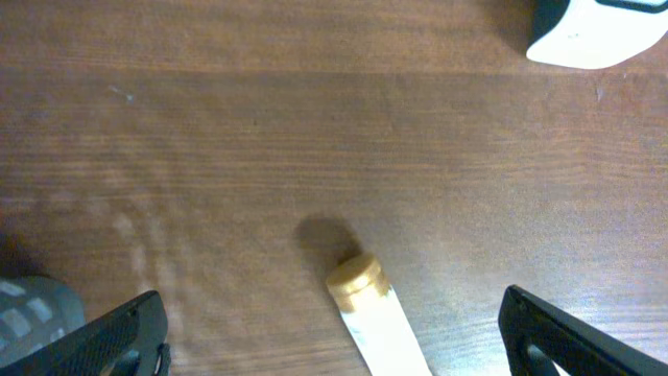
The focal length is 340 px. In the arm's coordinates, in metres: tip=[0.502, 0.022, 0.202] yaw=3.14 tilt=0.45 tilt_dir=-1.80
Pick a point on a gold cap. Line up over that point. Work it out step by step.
Gold cap: pixel (358, 282)
Where the gripper would land: (308, 221)
Offset right in the picture ~ 0.038 m
Offset up in the picture ~ -0.042 m
Picture right, in the arm's axes = (cos(yaw), sin(yaw)) = (cos(3.14), sin(3.14)) = (-1.000, 0.002)
Picture up, in the arm's axes = (-sin(yaw), cos(yaw)) = (-0.002, -1.000)
Move = offset right * picture right + offset up * picture up = 0.038 * (-1.000, 0.002) + (-0.042) * (-0.002, -1.000) = (-0.038, 0.042) m
Goal = tip + move = (0.502, 0.022) + (-0.038, 0.042) = (0.464, 0.064) m
Distance to move = sqrt((-0.038)**2 + 0.042**2) = 0.057 m
Lined up before the move (within 0.02 m)? 0.057 >= 0.02, so no
